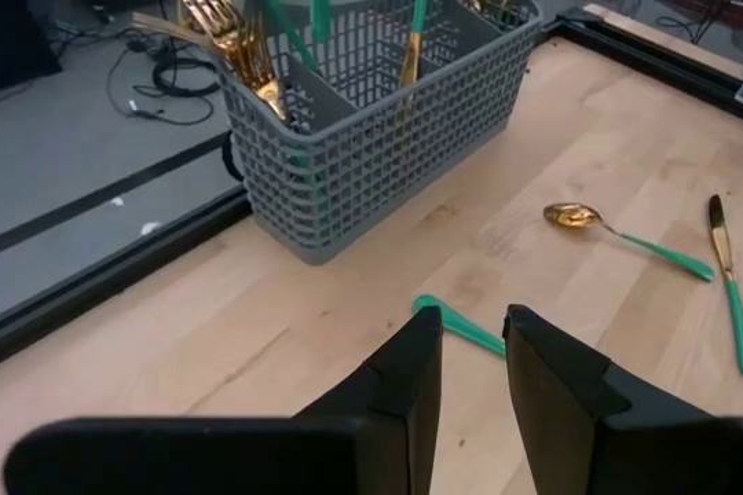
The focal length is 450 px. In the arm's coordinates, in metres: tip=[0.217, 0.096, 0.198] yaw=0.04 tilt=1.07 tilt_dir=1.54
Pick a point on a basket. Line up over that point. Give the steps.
Basket: at (365, 151)
Where the gripper would land: below the picture
Error right in the picture ~ -0.050 m
Error up in the picture ~ 0.216 m
Picture right, in the arm's axes = (cos(yaw), sin(yaw)) = (cos(0.04), sin(0.04)) = (0.999, 0.040)
Picture up, in the arm's axes = (-sin(yaw), cos(yaw)) = (-0.040, 0.999)
Move = error right * picture right + error up * picture up = -0.050 * (0.999, 0.040) + 0.216 * (-0.040, 0.999) = (-0.059, 0.214) m
Goal = tip + move = (0.217, 0.096) + (-0.059, 0.214) = (0.158, 0.310) m
Distance to move = sqrt((-0.059)**2 + 0.214**2) = 0.222 m
Lined up already (within 0.02 m)? 0.222 >= 0.02, so no
